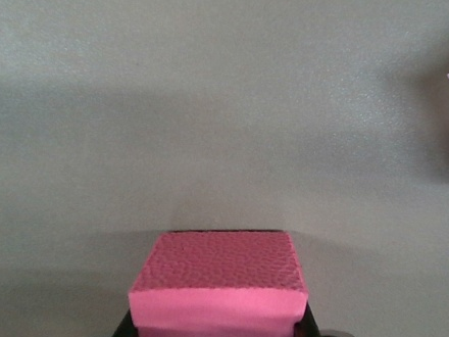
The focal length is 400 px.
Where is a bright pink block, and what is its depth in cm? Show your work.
Position in the image: (218, 296)
Opposite edges: (133, 320), (297, 320)
Apparent span = 297 - 133 = 164 px
Actual span ~ 5.3 cm
Depth = focal length * actual span / apparent span = 400 * 5.3 / 164 = 12.9 cm
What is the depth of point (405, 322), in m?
0.200
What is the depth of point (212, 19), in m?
0.173
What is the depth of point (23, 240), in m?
0.185
